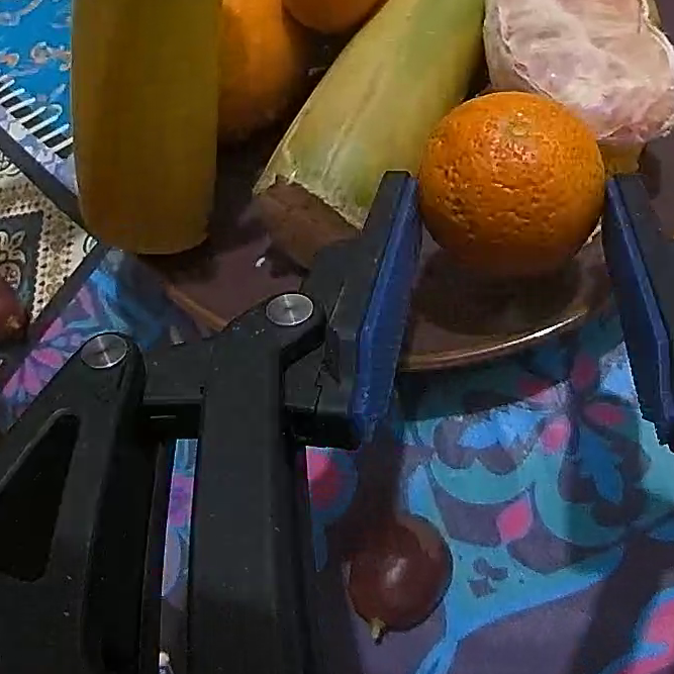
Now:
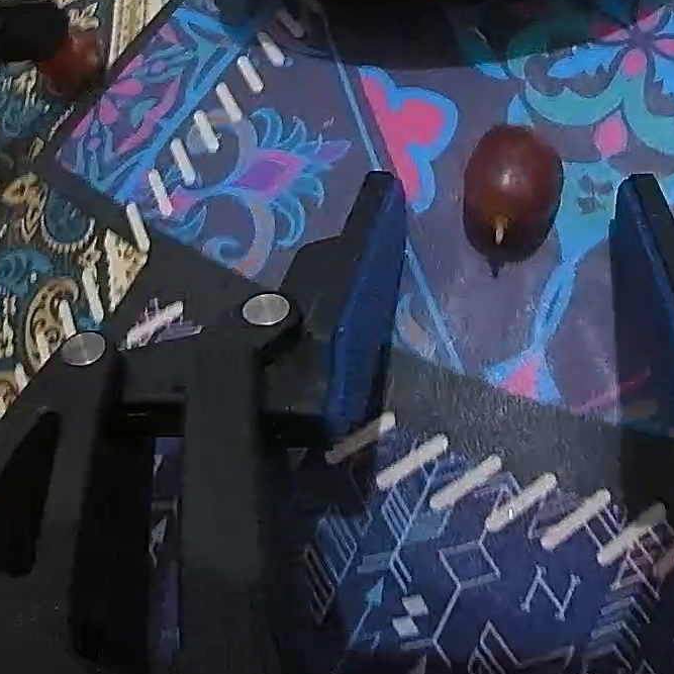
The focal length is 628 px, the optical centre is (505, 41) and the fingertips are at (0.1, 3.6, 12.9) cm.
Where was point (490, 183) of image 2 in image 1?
[374, 577]
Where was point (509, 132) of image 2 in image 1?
[398, 527]
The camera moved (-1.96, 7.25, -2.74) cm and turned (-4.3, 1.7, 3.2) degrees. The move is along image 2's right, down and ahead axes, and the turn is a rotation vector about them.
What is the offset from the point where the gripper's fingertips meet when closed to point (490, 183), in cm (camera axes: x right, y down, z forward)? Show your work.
Same point in image 1: (374, 577)
Lens distortion: too large to triangulate
Depth ≈ 11.7 cm
Right of the camera = (x - centre x) · depth / focal length = (490 - 505) · 11.7 / 628 = -0.3 cm
Down from the camera = (y - centre y) · depth / focal length = (183 - 41) · 11.7 / 628 = 2.6 cm
From the fingertips = (right, down, depth) - fingertips = (-0.3, 2.6, 11.7) - (0.1, 3.6, 12.9) = (-0.4, -1.0, -1.2) cm
Between the fingers? maybe
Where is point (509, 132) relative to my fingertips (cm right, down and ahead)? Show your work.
Same point in image 1: (398, 527)
Lens distortion: too large to triangulate
Depth ≈ 12.6 cm
Right of the camera = (x - centre x) · depth / focal length = (509 - 505) · 12.6 / 628 = 0.1 cm
Down from the camera = (y - centre y) · depth / focal length = (132 - 41) · 12.6 / 628 = 1.8 cm
From the fingertips = (right, down, depth) - fingertips = (0.1, 1.8, 12.6) - (0.1, 3.6, 12.9) = (0.0, -1.8, -0.3) cm
Between the fingers? no
